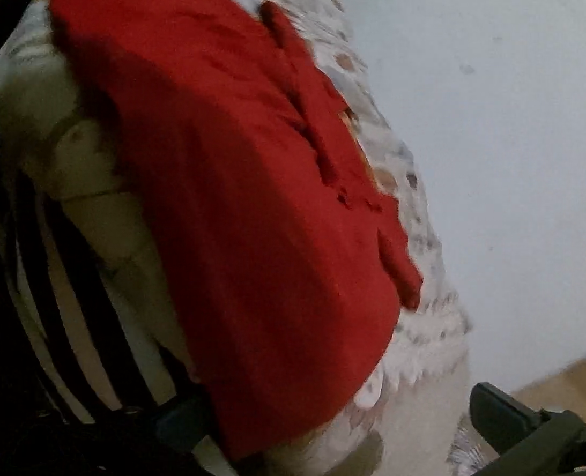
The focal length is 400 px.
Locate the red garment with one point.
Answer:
[254, 221]

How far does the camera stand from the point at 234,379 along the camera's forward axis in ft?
0.45

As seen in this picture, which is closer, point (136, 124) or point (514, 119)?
point (136, 124)

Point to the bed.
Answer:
(415, 436)

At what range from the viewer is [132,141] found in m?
0.15

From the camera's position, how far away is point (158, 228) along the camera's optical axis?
0.15 meters

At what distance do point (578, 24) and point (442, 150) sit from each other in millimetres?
1079

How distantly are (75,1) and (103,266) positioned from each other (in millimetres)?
152

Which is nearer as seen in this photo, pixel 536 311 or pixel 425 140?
pixel 536 311

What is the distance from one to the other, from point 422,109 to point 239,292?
1734 millimetres

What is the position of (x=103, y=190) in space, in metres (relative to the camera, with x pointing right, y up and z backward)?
(-0.078, 0.022, -0.152)

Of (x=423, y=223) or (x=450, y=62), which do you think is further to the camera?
(x=450, y=62)

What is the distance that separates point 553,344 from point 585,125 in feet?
3.30

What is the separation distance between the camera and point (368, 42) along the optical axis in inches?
69.83

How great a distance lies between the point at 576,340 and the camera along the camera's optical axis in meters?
1.35

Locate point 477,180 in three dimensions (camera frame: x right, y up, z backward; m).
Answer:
(0.770, 0.260, -1.565)

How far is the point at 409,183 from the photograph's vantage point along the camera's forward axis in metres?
0.84

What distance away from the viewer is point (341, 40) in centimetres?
89.9

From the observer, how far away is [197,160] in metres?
0.16
